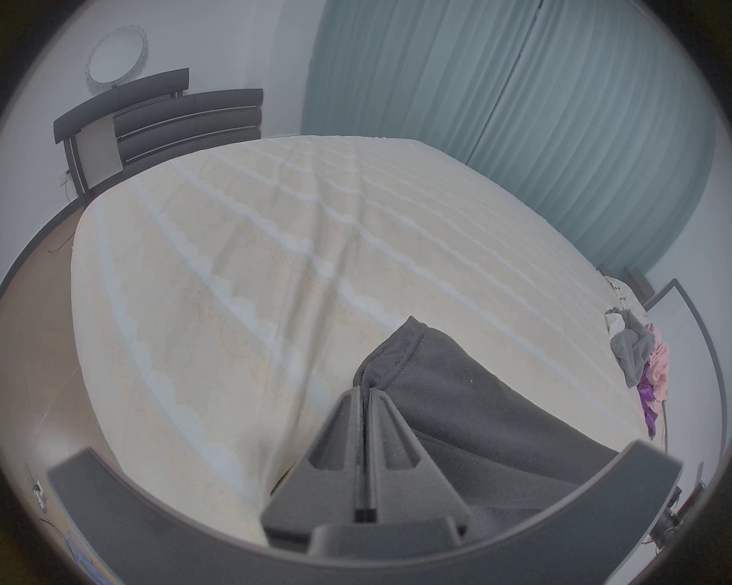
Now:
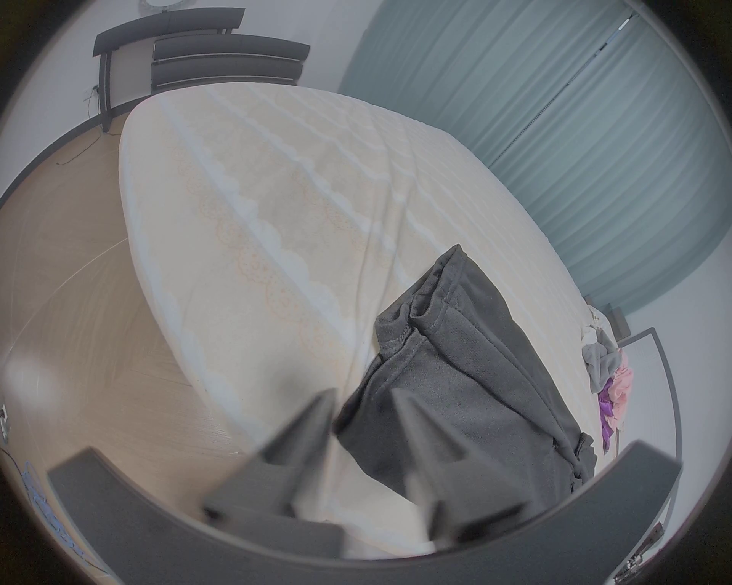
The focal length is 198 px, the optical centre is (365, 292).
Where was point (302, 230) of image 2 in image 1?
[192, 375]
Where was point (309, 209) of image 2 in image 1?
[201, 339]
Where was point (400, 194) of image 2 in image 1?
[329, 261]
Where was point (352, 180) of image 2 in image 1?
[261, 267]
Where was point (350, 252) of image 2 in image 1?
[246, 390]
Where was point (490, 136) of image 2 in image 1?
[460, 130]
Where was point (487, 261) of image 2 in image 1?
[470, 305]
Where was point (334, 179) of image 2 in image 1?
[236, 276]
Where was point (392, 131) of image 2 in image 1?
[338, 163]
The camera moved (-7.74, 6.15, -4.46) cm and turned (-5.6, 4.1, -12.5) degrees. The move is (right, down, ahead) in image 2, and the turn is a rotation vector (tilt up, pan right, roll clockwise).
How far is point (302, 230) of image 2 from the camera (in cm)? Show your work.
In image 1: (192, 375)
Lens distortion: too large to triangulate
Depth by eye ≈ 13.3 cm
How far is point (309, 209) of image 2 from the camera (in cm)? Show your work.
In image 1: (201, 339)
Lens distortion: too large to triangulate
Depth by eye ≈ 14.6 cm
